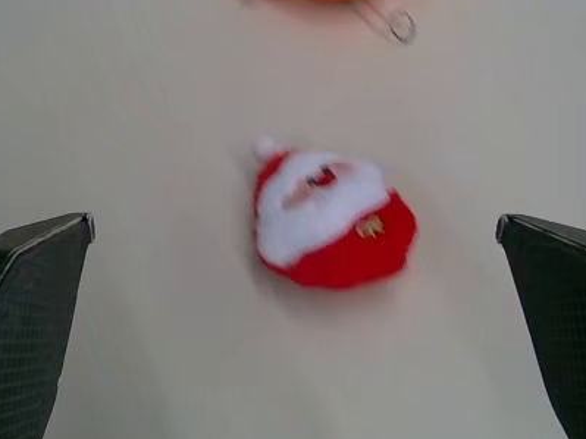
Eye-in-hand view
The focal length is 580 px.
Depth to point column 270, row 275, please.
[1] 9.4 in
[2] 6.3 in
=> 1
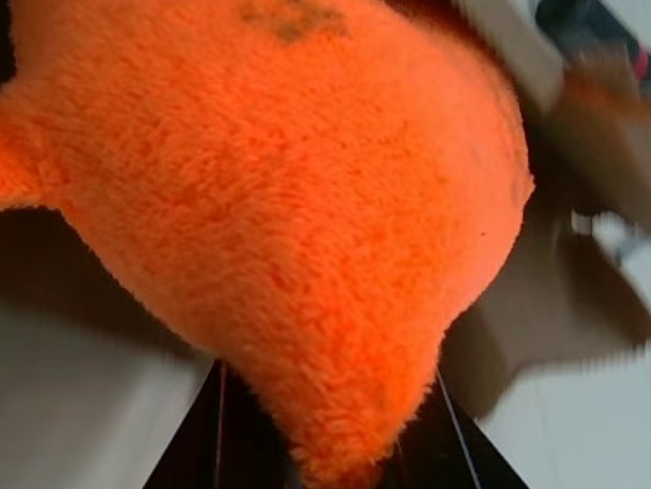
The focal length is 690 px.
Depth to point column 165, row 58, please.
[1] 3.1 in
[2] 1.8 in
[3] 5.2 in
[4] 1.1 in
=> 1
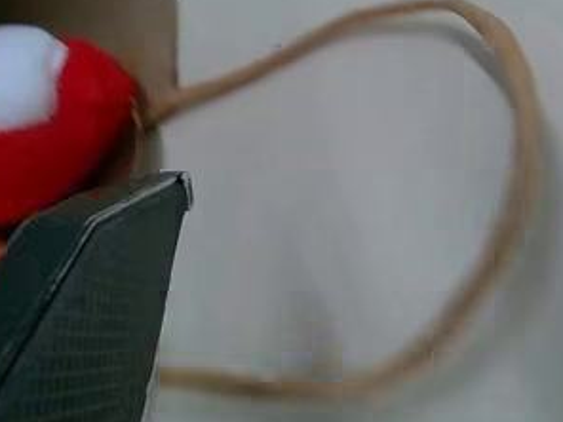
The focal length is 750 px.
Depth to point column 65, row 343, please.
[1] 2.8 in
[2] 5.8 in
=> 1
